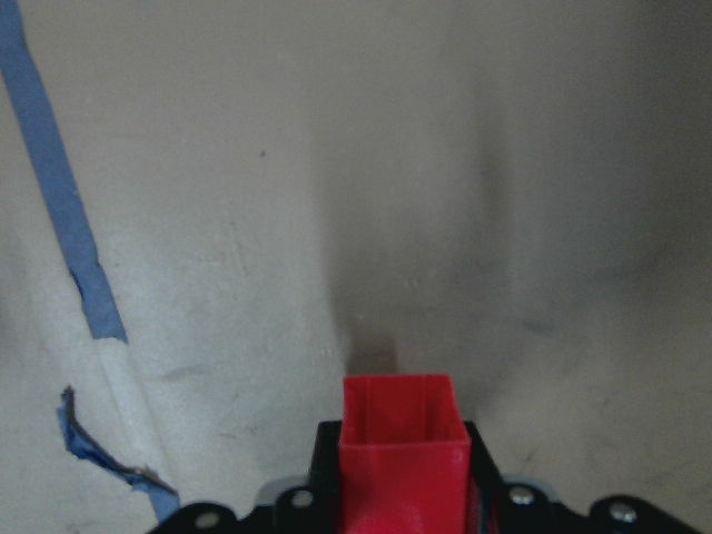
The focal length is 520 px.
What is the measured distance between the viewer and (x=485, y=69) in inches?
5.43

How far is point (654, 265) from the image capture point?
0.512 ft

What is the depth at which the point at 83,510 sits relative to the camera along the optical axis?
0.18 metres

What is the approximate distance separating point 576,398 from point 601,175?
2.86 inches

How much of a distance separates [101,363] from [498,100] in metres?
0.14

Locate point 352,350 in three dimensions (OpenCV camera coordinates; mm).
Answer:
(-2, 26, 162)

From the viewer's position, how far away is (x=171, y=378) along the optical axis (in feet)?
0.53

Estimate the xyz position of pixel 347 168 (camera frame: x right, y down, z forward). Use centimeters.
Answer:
(-0.3, -2.8, 14.5)

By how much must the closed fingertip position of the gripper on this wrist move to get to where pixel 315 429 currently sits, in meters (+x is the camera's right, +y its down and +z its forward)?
(-0.026, -0.004, 0.009)

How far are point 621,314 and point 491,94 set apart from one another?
0.261 ft

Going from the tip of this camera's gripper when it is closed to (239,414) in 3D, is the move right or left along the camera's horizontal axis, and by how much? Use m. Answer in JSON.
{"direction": "left", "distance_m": 0.050}

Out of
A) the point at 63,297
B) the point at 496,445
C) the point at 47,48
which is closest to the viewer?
the point at 47,48

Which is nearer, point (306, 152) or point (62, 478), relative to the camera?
point (306, 152)

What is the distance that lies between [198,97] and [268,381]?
8.7 centimetres

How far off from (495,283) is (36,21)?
14.3cm

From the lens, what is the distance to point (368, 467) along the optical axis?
4.83 inches

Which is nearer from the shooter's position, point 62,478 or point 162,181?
point 162,181

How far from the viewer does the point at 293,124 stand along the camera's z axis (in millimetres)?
140

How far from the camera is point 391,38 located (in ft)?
0.44

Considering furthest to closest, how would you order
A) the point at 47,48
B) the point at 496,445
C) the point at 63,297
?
the point at 496,445
the point at 63,297
the point at 47,48

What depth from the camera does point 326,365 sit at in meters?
0.16

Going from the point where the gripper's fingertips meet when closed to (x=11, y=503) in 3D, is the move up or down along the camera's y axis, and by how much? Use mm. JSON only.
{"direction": "down", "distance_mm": 23}

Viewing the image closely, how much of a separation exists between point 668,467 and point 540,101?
0.440 feet

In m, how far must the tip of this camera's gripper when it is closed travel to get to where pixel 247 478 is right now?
0.05

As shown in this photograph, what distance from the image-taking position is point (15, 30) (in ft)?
0.43

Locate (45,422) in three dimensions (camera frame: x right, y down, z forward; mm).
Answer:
(-101, 50, 166)

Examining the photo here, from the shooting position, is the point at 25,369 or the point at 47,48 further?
the point at 25,369
